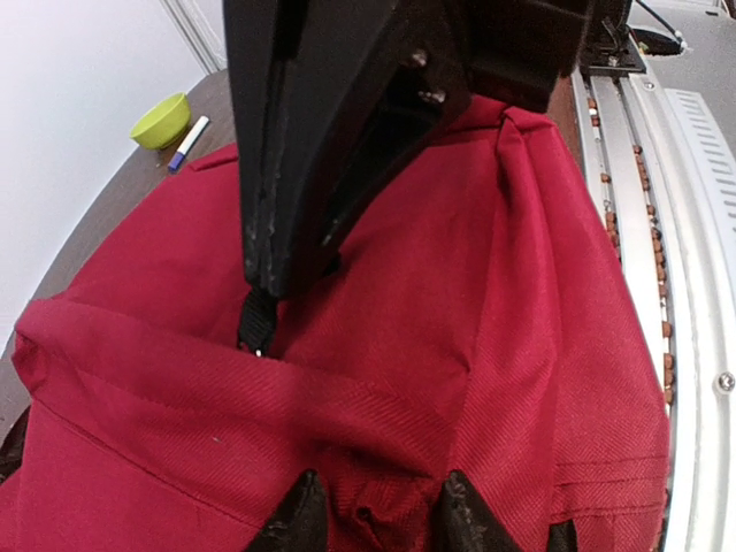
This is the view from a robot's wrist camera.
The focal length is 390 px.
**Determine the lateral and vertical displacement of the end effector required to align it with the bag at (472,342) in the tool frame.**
1.1in right and 0.9in up should do it.

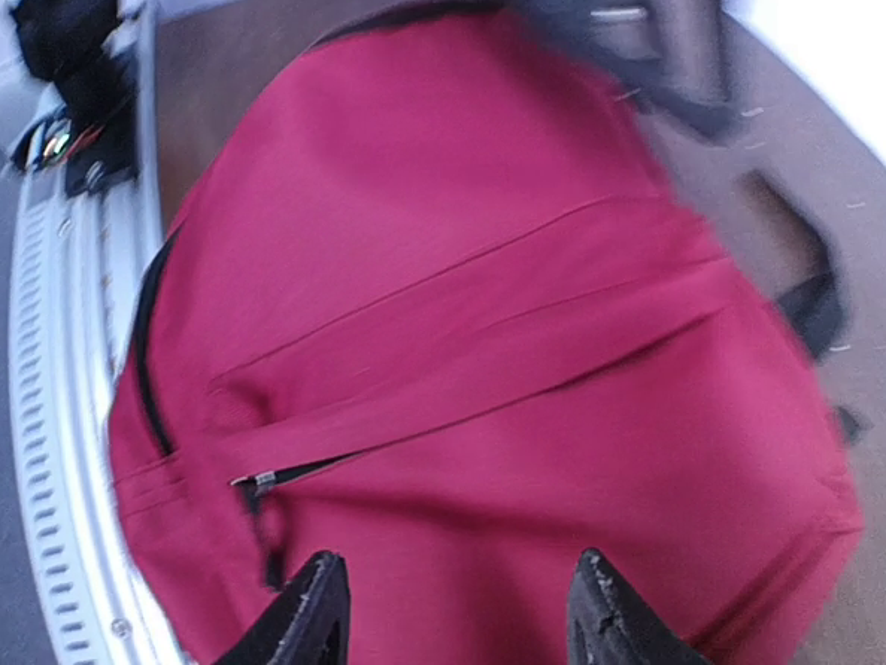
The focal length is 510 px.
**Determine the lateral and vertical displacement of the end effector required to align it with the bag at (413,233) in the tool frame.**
0.7in left and 1.1in up should do it.

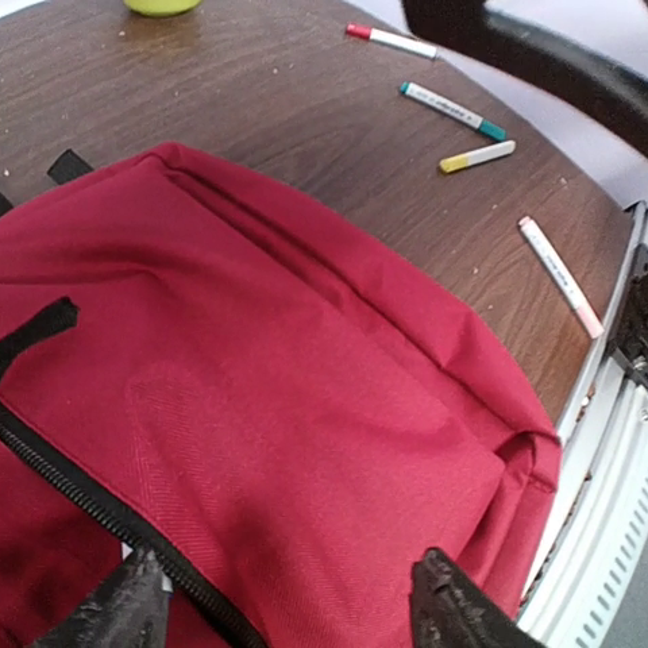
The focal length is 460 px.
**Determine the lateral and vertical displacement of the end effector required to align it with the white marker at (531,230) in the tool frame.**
8.5in right and 1.1in up should do it.

